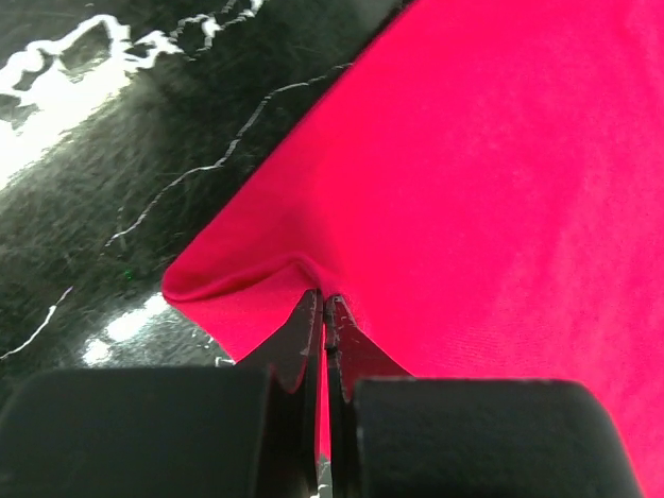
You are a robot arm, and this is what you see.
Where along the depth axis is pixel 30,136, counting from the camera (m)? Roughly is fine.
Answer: 0.15
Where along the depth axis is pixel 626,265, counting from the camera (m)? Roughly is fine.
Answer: 0.28
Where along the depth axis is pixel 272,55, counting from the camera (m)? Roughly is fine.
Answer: 0.17
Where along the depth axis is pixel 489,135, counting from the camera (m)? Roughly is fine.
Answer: 0.21
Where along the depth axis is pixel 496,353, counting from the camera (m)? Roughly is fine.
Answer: 0.25
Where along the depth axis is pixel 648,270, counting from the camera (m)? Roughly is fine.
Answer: 0.29
